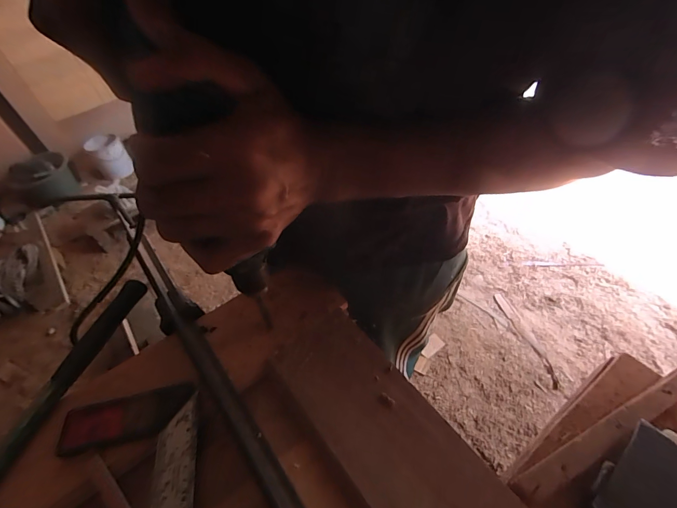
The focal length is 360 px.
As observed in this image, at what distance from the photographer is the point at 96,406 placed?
36.1 centimetres

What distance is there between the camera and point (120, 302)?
1.438 feet

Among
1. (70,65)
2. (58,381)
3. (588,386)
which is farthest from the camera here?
(70,65)

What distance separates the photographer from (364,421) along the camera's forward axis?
33.5 centimetres

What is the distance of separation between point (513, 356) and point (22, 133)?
99.20 inches

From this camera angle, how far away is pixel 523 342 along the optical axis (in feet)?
3.919

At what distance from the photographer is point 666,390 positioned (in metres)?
0.378

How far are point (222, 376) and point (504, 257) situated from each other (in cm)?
133.0

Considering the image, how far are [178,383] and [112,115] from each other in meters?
2.041

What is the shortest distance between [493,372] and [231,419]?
100.3cm

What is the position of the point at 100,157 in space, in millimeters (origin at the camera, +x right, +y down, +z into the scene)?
(-1216, -493, 1861)

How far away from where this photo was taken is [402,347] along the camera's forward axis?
0.651 meters

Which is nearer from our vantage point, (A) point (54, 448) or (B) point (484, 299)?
(A) point (54, 448)

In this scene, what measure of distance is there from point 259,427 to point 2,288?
1.562 m

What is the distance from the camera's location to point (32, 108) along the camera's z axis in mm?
1715

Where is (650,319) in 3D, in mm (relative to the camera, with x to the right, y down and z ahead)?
(1067, 222, 1214)

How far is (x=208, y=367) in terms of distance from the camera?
38.1 centimetres

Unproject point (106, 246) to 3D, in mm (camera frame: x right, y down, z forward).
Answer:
(-1001, -31, 1567)

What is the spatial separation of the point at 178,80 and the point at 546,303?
4.656 feet

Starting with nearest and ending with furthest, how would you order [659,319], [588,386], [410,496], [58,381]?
[410,496], [58,381], [588,386], [659,319]

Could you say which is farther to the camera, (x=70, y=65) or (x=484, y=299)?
(x=70, y=65)

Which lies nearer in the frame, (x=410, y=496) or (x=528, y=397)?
(x=410, y=496)

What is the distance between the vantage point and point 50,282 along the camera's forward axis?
54.18 inches
